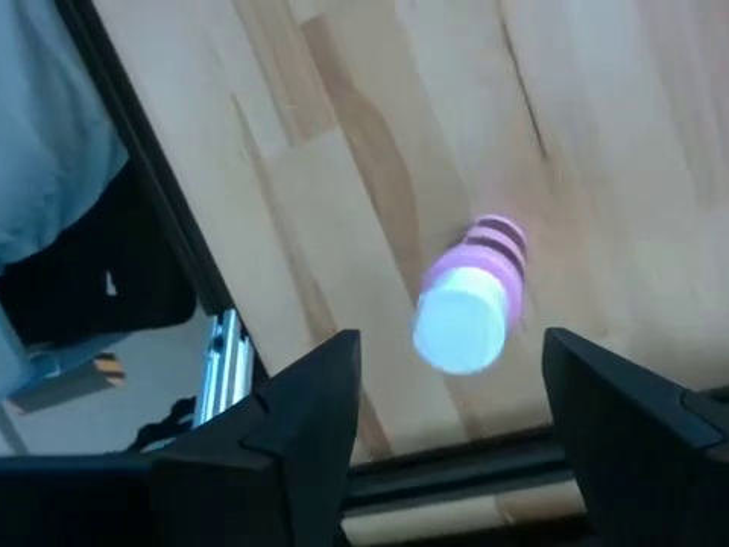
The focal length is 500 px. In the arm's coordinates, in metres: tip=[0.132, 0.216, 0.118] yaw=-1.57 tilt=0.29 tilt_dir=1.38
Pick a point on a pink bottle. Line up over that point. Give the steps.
Pink bottle: pixel (471, 301)
Spot straight below the gripper: (486, 303)
Offset right in the image ≈ -0.004 m
Offset up in the image ≈ 0.001 m
Image right, in the arm's axes = (cos(yaw), sin(yaw)) = (cos(-1.57), sin(-1.57)) = (0.001, -1.000)
Image up, in the arm's axes = (-sin(yaw), cos(yaw)) = (1.000, 0.001)
Move = offset right * image right + offset up * image up = -0.004 * (0.001, -1.000) + 0.001 * (1.000, 0.001) = (0.001, 0.004) m
New position = tip + move = (0.132, 0.216) + (0.001, 0.004) = (0.133, 0.220) m
Length of the move = sqrt(0.001^2 + 0.004^2) = 0.004 m
Lined up before the move (within 0.02 m)? 0.004 < 0.02, so yes
